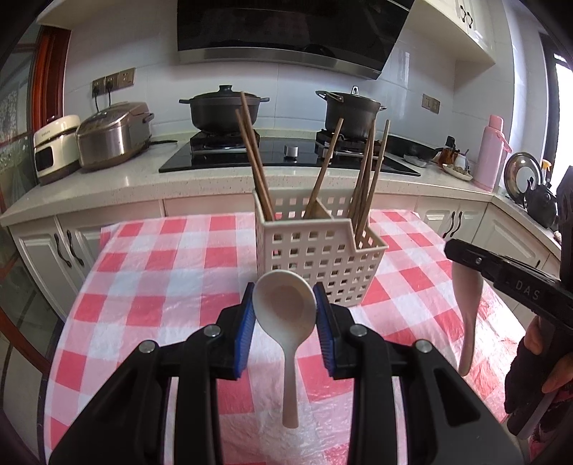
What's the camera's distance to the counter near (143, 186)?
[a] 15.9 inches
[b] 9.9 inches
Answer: [a]
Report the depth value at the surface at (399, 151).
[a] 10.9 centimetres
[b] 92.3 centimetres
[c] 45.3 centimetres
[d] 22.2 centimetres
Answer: [b]
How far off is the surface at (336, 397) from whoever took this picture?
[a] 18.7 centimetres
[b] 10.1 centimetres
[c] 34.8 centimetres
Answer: [a]
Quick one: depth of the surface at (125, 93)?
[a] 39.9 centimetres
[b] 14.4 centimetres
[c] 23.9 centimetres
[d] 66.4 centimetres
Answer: [d]
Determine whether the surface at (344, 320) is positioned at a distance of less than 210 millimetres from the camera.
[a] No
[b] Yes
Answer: [b]
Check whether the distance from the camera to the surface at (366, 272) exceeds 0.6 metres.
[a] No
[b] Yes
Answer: [a]
